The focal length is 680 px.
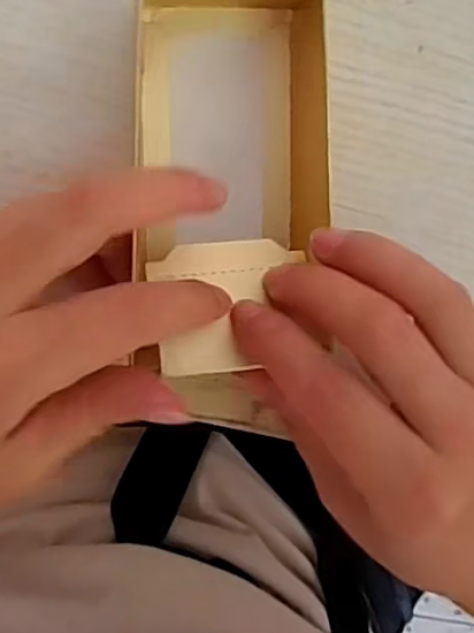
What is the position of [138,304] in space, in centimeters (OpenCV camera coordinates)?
(-2.5, -0.4, 17.5)

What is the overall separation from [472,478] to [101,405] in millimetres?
100

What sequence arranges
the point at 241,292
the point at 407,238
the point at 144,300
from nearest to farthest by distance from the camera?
the point at 144,300 < the point at 241,292 < the point at 407,238

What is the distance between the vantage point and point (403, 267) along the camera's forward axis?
0.617 feet

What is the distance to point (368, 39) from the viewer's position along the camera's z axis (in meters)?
0.228

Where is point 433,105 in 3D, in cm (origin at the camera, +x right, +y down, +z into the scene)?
(7.1, -7.6, 23.7)

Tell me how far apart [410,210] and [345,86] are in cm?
5.0

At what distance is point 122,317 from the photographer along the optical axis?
0.173m

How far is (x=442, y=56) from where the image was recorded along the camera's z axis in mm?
235

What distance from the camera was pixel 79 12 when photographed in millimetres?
210

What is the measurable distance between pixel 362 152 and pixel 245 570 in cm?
22.0

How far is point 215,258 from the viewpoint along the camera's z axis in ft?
0.709

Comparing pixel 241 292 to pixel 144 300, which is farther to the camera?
pixel 241 292

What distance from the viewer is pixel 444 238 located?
0.250 metres

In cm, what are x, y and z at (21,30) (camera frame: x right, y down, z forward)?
(-7.0, -9.3, 20.8)

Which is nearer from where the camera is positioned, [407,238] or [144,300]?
[144,300]

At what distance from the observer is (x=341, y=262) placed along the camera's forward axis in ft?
0.645

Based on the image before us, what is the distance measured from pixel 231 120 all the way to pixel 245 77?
0.049 ft

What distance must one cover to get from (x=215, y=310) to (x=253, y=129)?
0.068m

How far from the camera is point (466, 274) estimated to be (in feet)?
0.837

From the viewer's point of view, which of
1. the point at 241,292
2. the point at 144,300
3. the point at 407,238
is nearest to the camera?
the point at 144,300

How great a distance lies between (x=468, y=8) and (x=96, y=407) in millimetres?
186
